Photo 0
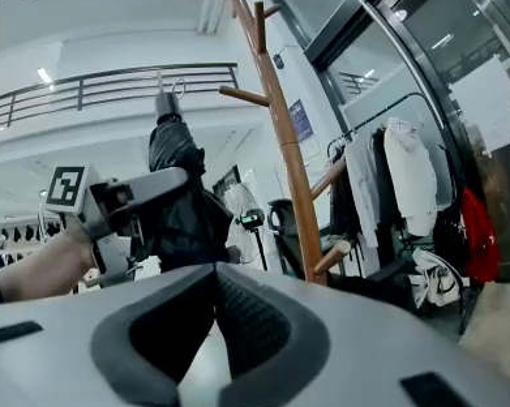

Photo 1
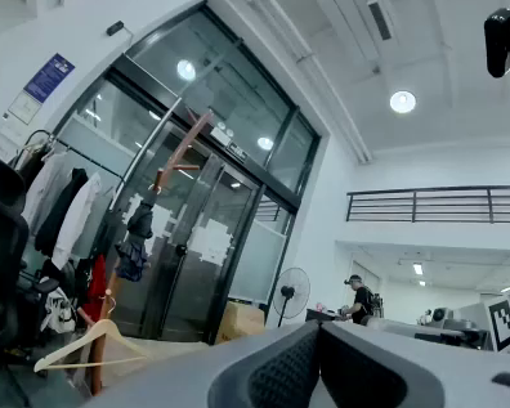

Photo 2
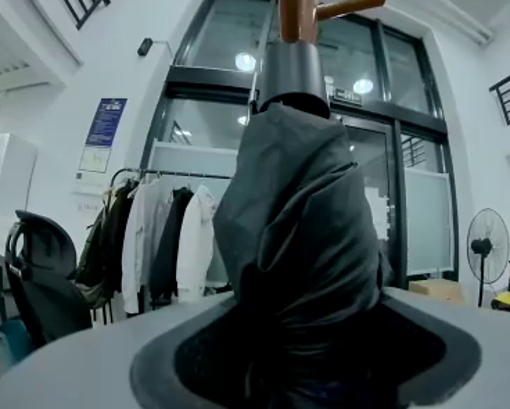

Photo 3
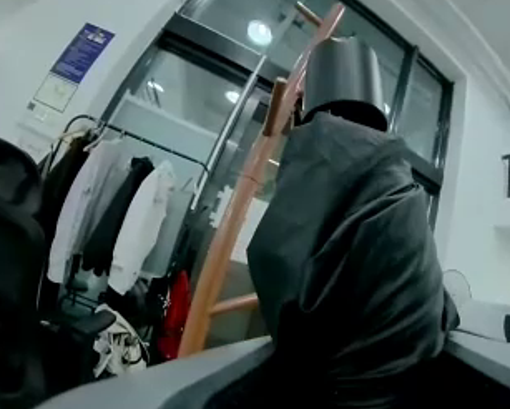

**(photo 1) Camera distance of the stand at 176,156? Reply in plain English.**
Seen from the camera, the stand at 176,156 lies at a depth of 0.71 meters.

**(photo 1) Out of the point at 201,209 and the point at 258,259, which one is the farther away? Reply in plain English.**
Between the point at 201,209 and the point at 258,259, the greater distance from the camera belongs to the point at 258,259.

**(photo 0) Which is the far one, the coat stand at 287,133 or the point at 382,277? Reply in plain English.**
Comparing the point at 382,277 and the coat stand at 287,133, the more distant object is the point at 382,277.

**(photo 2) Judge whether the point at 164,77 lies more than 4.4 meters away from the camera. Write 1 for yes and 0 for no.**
0

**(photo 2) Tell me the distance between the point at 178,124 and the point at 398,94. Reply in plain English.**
In the real scene, the point at 178,124 and the point at 398,94 are separated by 2.69 meters, point to point.

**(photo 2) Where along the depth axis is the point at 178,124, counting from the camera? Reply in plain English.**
The camera's distance to the point at 178,124 comes out to 1.98 meters.

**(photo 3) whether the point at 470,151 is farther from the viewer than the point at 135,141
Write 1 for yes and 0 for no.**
1

